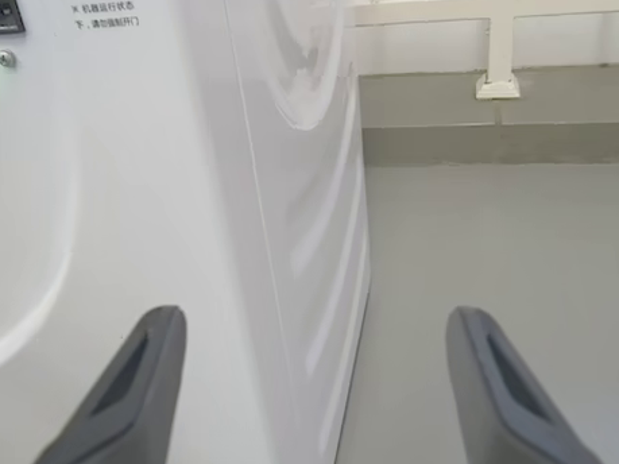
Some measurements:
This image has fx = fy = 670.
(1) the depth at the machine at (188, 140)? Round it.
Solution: Close to 29 centimeters.
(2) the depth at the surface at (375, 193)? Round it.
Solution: Close to 103 centimeters.
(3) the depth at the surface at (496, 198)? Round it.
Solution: Close to 97 centimeters.
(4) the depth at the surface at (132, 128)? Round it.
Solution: Close to 29 centimeters.
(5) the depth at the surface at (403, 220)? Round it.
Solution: Close to 95 centimeters.
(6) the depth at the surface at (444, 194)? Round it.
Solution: Close to 100 centimeters.
